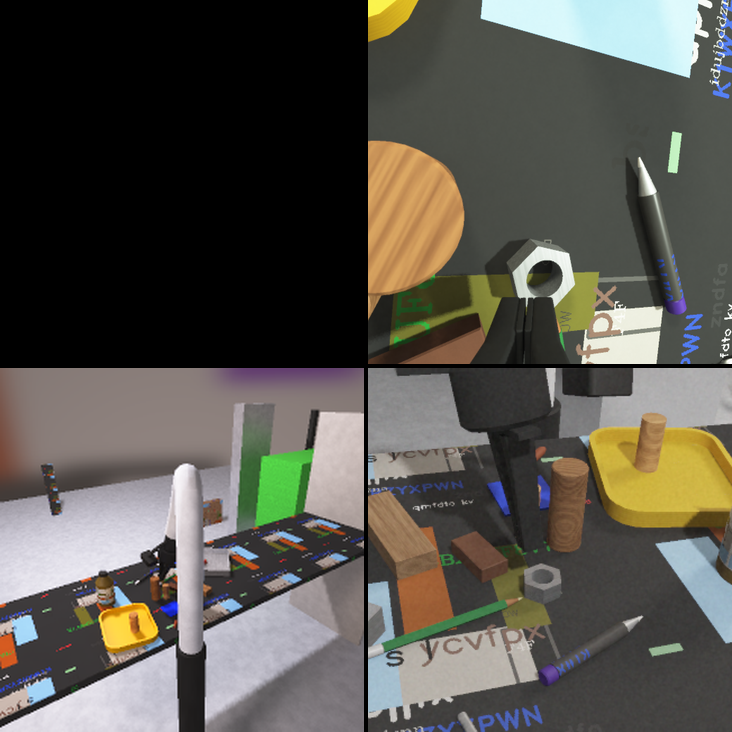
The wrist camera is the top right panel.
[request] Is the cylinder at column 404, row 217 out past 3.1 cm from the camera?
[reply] yes
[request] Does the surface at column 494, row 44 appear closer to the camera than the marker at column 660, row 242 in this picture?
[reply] yes
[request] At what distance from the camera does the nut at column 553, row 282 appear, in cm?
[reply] The camera is 16.1 cm from the nut at column 553, row 282.
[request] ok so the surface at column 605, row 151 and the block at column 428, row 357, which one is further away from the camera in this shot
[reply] The surface at column 605, row 151 is farther.
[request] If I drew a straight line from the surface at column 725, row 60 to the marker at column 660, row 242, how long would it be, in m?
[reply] Roughly 0.142 m.
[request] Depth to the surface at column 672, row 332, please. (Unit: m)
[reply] It's 0.204 m away.
